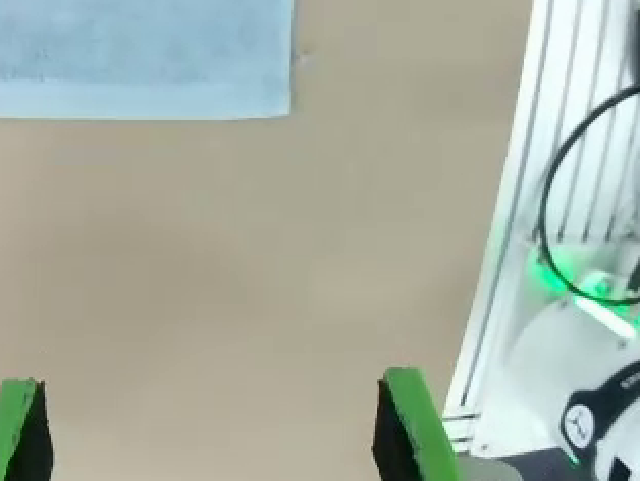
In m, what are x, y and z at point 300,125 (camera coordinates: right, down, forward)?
(-0.010, -0.062, 0.400)

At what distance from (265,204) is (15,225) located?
139mm

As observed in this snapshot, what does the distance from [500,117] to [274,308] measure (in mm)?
178

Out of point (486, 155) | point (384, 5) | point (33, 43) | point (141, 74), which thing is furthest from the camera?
point (486, 155)

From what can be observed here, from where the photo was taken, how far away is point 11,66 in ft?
1.111

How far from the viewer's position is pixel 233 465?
483 millimetres

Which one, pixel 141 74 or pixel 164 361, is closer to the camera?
pixel 141 74

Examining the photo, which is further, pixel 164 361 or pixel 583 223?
pixel 583 223

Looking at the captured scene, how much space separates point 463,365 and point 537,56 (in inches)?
11.60

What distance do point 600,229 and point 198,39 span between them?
46.8 cm

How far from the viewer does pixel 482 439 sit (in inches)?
28.85

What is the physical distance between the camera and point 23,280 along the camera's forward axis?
38.6cm

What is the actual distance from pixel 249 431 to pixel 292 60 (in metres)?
0.240

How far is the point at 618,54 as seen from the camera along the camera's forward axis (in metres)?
0.612

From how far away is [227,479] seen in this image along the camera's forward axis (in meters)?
0.487

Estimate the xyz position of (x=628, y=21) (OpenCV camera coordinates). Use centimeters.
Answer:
(28.0, -18.8, 60.3)

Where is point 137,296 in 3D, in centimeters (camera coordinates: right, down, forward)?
(-10.3, 3.2, 41.1)

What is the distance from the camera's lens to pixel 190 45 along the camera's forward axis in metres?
0.363

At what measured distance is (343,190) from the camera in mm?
423

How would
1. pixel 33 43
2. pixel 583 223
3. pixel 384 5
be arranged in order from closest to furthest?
pixel 33 43, pixel 384 5, pixel 583 223

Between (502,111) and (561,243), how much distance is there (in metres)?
0.273

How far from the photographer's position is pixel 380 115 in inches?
16.20

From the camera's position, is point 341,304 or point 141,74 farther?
point 341,304
